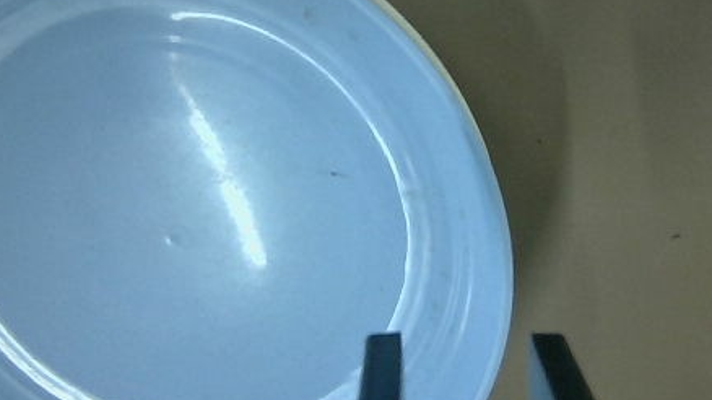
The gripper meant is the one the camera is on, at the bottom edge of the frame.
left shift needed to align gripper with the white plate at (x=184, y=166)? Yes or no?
Yes
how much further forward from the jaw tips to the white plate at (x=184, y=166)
~2.9 inches
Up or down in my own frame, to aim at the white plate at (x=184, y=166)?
Up
